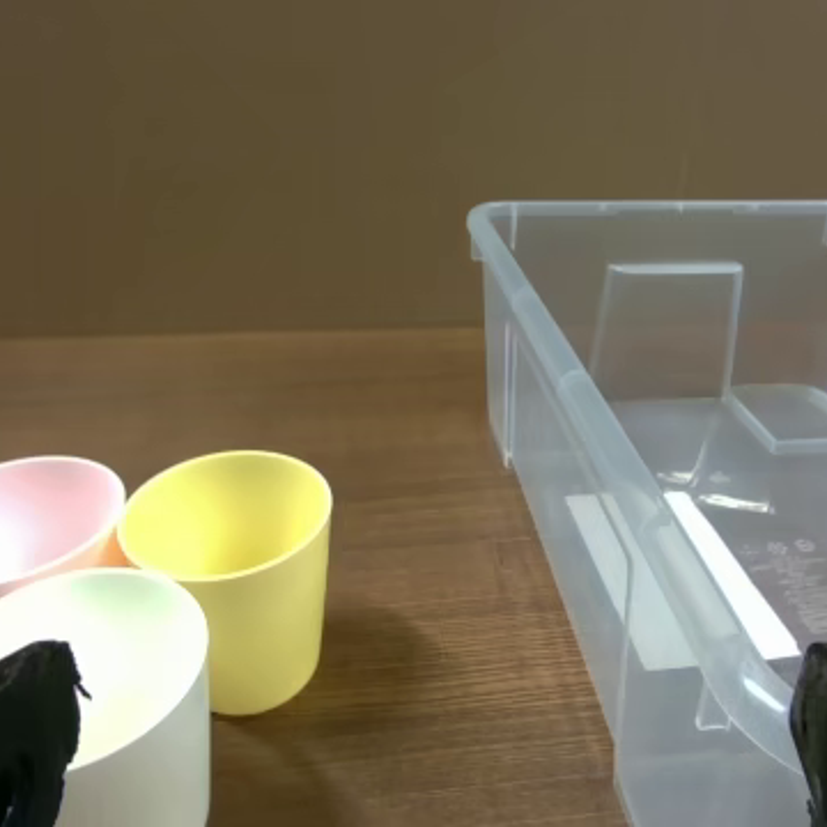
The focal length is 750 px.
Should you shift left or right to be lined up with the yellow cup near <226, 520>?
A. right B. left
B
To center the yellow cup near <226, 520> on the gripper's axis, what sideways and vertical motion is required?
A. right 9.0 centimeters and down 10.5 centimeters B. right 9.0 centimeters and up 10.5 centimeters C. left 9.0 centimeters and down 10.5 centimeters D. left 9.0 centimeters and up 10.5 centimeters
C
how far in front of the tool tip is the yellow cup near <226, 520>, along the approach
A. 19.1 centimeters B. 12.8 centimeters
A
